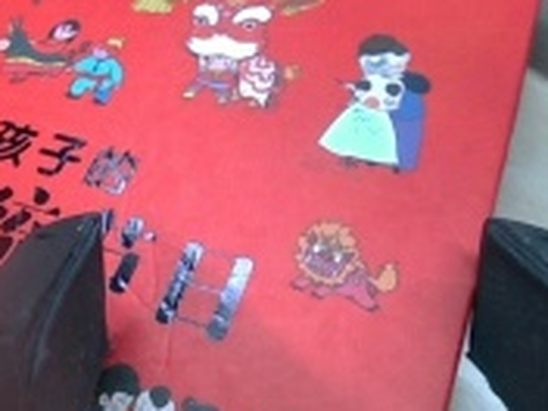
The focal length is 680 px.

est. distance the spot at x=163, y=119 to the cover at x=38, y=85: 2.8 cm
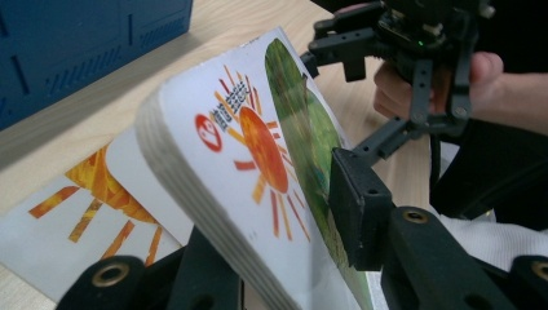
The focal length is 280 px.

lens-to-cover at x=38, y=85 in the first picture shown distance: 12.5 cm
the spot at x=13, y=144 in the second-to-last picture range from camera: 11.4 cm
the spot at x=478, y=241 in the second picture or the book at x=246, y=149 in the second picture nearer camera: the book at x=246, y=149 in the second picture
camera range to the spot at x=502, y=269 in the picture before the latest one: 8.8 cm
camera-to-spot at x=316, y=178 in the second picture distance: 11.4 cm
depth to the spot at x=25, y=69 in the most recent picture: 14.7 cm
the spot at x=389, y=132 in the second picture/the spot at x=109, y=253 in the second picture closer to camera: the spot at x=109, y=253 in the second picture
